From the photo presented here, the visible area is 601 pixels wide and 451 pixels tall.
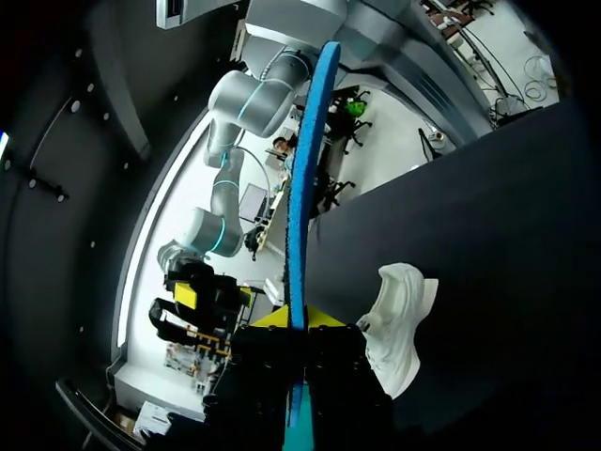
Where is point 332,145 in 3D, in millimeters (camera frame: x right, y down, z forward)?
(719, -1809, 3891)

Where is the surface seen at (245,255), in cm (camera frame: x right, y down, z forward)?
(-85.9, 39.4, 310.3)

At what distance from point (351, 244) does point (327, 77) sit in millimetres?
639

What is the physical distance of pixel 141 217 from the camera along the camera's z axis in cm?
227.1

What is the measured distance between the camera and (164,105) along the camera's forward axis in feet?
7.621

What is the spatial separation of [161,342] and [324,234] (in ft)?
11.197

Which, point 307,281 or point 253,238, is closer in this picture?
point 307,281

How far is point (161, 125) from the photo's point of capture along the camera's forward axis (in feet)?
8.099

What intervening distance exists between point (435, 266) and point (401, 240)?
134 millimetres

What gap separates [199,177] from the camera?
305.0cm

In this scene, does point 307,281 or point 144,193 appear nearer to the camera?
point 307,281

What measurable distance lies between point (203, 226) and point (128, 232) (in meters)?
2.957

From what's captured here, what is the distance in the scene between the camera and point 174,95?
239.5 centimetres

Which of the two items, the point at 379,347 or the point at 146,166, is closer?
the point at 379,347

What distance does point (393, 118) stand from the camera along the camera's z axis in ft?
6.584

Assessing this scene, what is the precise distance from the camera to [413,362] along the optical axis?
259 mm

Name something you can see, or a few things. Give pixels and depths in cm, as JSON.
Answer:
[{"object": "insole", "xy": [302, 187], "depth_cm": 7.1}]

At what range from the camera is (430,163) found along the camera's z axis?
421 millimetres
